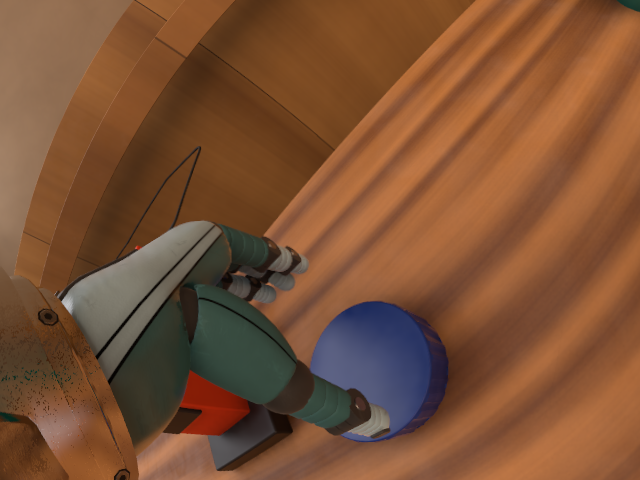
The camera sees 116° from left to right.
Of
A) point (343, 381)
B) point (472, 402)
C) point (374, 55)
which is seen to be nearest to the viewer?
point (472, 402)

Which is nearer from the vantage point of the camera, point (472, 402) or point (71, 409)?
point (71, 409)

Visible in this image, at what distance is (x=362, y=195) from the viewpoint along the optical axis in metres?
0.253

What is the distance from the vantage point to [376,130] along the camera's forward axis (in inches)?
10.77

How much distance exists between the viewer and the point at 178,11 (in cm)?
54.8

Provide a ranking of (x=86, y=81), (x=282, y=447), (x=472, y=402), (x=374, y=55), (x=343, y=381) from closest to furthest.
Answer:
(x=472, y=402) < (x=343, y=381) < (x=282, y=447) < (x=86, y=81) < (x=374, y=55)

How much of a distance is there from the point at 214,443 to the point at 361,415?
0.205 meters

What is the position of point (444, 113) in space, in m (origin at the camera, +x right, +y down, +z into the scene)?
(0.100, -0.101, 0.225)

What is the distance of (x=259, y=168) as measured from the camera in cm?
109.7

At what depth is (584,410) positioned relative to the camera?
0.094 meters

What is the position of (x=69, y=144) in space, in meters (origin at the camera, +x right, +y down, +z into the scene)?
(-0.803, -0.306, 0.754)

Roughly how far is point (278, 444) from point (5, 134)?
1558 millimetres

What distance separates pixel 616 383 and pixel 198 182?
113.1 cm

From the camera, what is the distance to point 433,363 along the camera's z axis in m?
0.140

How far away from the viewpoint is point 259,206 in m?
1.189

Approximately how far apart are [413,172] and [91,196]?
86.0 centimetres

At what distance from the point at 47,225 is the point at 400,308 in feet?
4.105

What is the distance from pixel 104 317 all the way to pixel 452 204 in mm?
195

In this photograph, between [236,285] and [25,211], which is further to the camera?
[25,211]

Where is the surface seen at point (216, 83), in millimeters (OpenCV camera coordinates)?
(-322, -487, 862)

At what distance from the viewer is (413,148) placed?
9.22 inches

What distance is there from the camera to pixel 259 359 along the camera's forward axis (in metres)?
0.078

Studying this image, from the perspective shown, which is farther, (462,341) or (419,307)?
(419,307)
